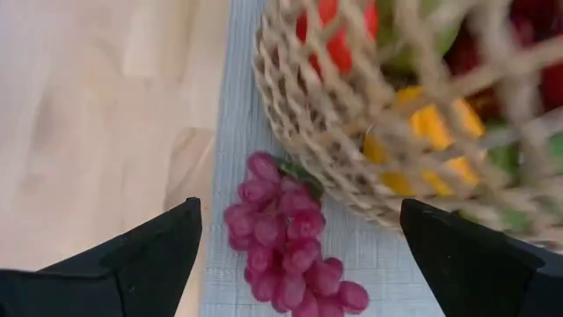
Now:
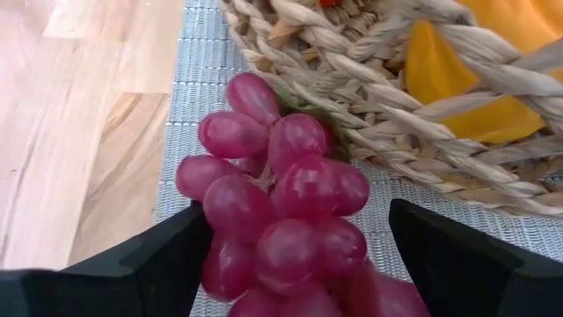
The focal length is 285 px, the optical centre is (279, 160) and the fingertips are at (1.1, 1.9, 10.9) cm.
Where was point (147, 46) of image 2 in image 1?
[197, 88]
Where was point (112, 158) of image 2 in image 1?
[179, 173]
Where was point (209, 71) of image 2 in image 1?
[241, 113]
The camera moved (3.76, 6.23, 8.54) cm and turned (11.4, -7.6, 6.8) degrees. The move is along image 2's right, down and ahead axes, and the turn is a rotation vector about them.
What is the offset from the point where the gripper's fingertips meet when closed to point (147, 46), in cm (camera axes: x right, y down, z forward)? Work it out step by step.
Match in image 1: (197, 88)
Lens distortion: small
Without the rotation = (197, 88) rotated by (-11.4, 7.6, -6.8) degrees = (234, 155)
Parallax in y = 155 - 46 = 109 px
Pixels from centre = 155 - 160 = -5 px
Depth = (focal length * move down - pixels from centre * move ahead) / parallax = (285 * 6.23 - (-5) * 8.54) / 109 = (1775.55 - (-42.7)) / 109 = 1818.25 / 109 = 16.7 cm
Right of the camera = (x - centre x) * depth / focal length = (147 - 279) * 16.7 / 285 = -7.7 cm
Down from the camera = (y - centre y) * depth / focal length = (46 - 160) * 16.7 / 285 = -6.7 cm
From the fingertips = (right, down, depth) - fingertips = (-7.7, -6.7, 16.7) - (1.1, 1.9, 10.9) = (-8.8, -8.6, 5.8) cm
If I closed now, would that point be between the fingertips? no
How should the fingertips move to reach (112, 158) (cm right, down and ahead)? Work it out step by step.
Match in image 1: (179, 173)
Lens distortion: small
Without the rotation = (179, 173) rotated by (-11.4, 7.6, -6.8) degrees = (223, 239)
Parallax in x = 223 - 112 = 111 px
Pixels from centre = 223 - 279 = -56 px
Depth = (focal length * move right - pixels from centre * move ahead) / parallax = (285 * 3.76 - (-56) * 8.54) / 111 = (1071.6 - (-478.24)) / 111 = 1549.84 / 111 = 14.0 cm
Right of the camera = (x - centre x) * depth / focal length = (112 - 279) * 14.0 / 285 = -8.2 cm
Down from the camera = (y - centre y) * depth / focal length = (158 - 160) * 14.0 / 285 = -0.1 cm
From the fingertips = (right, down, depth) - fingertips = (-8.2, -0.1, 14.0) - (1.1, 1.9, 10.9) = (-9.3, -2.0, 3.1) cm
If I closed now, would that point be between the fingertips? no
